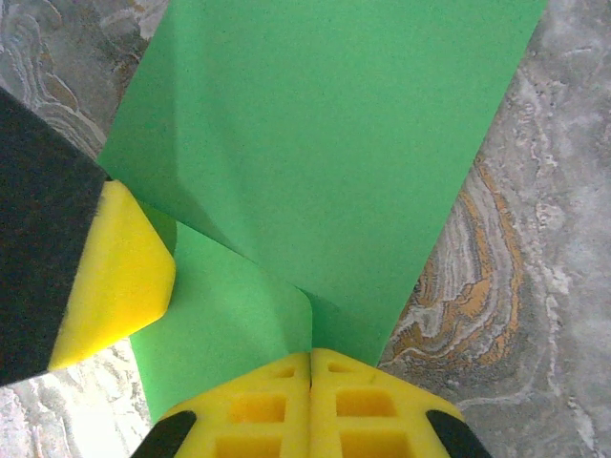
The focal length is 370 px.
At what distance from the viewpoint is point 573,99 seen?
0.294 ft

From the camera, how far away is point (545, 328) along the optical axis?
87 mm

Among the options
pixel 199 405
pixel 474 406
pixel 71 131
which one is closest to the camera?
pixel 199 405

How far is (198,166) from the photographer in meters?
0.105

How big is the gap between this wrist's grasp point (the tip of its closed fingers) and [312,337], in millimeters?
8

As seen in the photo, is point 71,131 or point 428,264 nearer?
point 428,264

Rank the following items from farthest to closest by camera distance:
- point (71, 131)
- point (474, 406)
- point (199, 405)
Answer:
point (71, 131) → point (474, 406) → point (199, 405)

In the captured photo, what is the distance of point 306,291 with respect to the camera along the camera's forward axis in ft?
0.317

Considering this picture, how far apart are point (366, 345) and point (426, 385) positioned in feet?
0.057

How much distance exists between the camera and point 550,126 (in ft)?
0.296

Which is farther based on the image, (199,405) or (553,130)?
(553,130)

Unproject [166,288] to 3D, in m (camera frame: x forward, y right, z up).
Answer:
(0.097, -0.037, -0.015)

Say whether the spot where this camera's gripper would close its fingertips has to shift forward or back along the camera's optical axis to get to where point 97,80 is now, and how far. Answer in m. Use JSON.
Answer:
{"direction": "forward", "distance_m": 0.021}

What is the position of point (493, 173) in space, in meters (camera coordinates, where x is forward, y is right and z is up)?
(0.092, 0.046, 0.014)

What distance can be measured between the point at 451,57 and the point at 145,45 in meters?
0.088

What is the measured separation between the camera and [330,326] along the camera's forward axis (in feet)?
0.311

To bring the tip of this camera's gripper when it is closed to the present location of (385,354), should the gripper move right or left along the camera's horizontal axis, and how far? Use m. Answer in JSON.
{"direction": "right", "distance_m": 0.019}

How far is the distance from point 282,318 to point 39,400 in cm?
8.0

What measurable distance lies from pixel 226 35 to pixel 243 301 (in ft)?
0.247

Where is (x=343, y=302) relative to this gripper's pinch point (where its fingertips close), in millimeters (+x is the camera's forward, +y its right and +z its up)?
(2, 8, 17)

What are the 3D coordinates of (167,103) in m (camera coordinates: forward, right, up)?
(0.108, -0.041, 0.037)

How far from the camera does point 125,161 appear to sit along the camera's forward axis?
0.109 metres

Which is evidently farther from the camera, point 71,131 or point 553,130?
point 71,131

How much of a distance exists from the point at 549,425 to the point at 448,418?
4.4 centimetres

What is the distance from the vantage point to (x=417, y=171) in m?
0.093

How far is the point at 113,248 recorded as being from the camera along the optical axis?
72 mm
